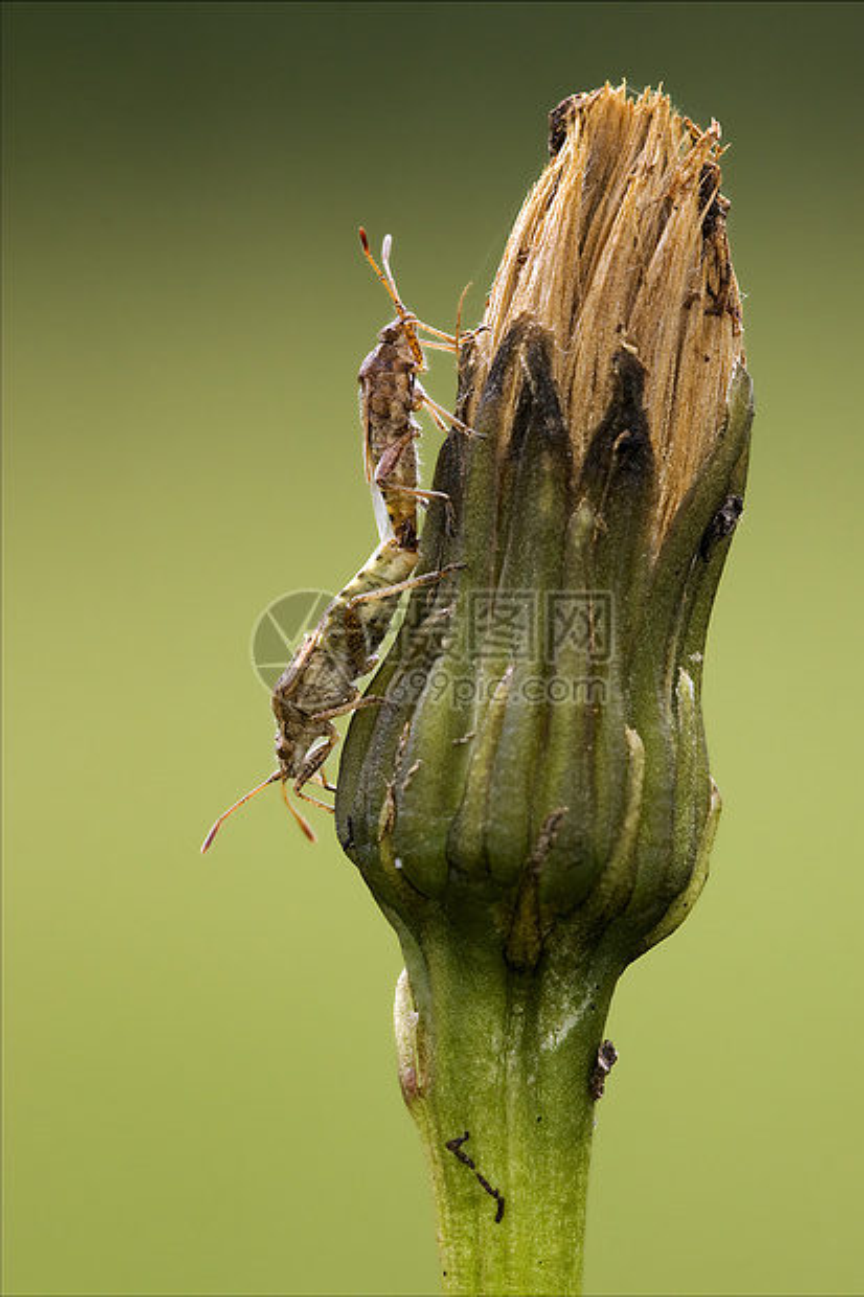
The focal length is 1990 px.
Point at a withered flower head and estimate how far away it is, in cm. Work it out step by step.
Position in the image: (555, 672)
Endpoints: (471, 1291), (647, 95)
Size in pixels = sqrt((647 - 471)^2 + (1291 - 95)^2) = 1209 px
Actual size: about 3.1 cm
Depth = focal length * actual size / size in pixels = 1990 * 3.1 / 1209 = 5.1 cm
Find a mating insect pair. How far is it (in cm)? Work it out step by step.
Position in the image: (377, 578)
Endpoints: (302, 829), (390, 239)
Size in pixels = sqrt((390 - 302)^2 + (829 - 239)^2) = 597 px
Actual size: about 1.8 cm
Depth = focal length * actual size / size in pixels = 1990 * 1.8 / 597 = 6.0 cm
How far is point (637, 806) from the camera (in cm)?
5.0
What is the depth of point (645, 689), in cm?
5.2
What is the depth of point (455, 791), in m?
0.051
